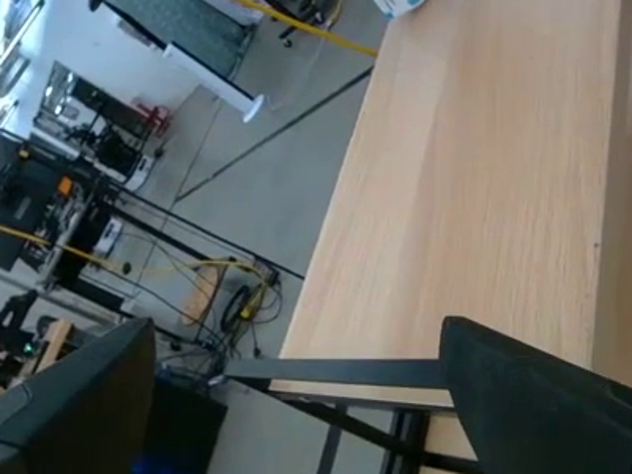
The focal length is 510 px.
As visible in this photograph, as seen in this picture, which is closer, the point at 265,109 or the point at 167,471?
the point at 167,471

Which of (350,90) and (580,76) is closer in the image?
(580,76)

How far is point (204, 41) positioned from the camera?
4.78m

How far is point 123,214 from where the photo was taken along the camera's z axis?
2747mm

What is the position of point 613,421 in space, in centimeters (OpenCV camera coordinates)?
(3.6, 2.3, 6.6)

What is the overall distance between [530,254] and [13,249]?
268.7cm

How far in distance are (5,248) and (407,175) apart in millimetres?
2596

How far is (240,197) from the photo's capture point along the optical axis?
3709 mm

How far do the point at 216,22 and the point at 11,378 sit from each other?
3.83 m

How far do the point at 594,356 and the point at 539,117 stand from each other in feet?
0.40

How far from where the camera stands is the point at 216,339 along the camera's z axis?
2.77 m

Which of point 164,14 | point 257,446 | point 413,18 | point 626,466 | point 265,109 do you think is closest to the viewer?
point 626,466

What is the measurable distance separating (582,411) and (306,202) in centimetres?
275.0

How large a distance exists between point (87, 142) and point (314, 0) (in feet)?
7.49

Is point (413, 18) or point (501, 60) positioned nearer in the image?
point (501, 60)

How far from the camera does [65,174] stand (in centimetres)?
248.0

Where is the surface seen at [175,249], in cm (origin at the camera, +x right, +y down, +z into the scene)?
(-97.9, 8.8, 345.6)

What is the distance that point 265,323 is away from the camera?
97.80 inches

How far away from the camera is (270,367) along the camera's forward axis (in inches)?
10.68

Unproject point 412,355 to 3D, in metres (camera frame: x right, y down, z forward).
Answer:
(0.043, 0.055, 0.240)

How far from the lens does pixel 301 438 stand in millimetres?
1830

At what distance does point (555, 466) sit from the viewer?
7.8 cm

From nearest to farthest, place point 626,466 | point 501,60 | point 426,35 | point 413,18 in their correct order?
1. point 626,466
2. point 501,60
3. point 426,35
4. point 413,18
